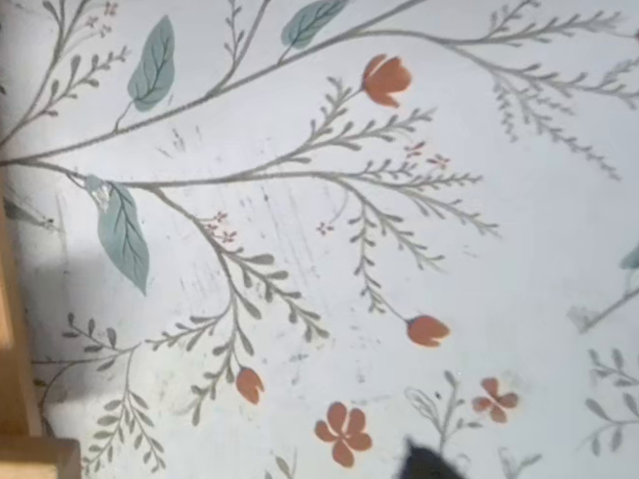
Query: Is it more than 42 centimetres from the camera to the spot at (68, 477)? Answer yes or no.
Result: no
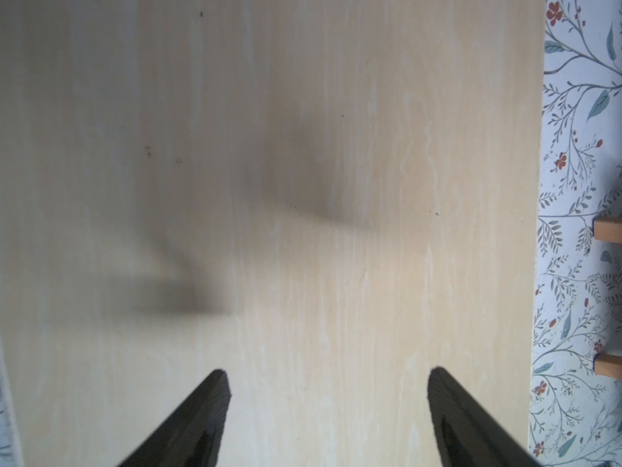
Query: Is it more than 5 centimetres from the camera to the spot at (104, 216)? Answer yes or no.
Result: yes
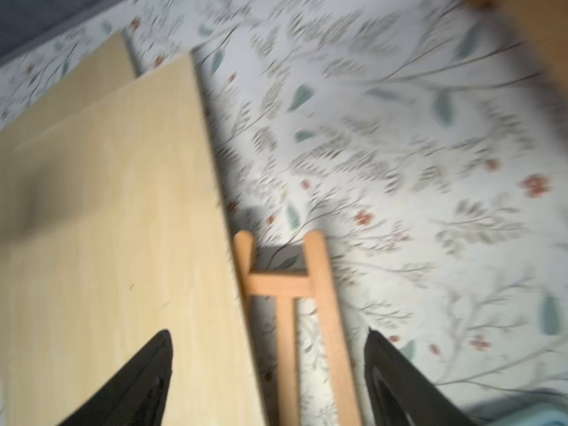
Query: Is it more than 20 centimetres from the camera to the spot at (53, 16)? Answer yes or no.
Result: yes
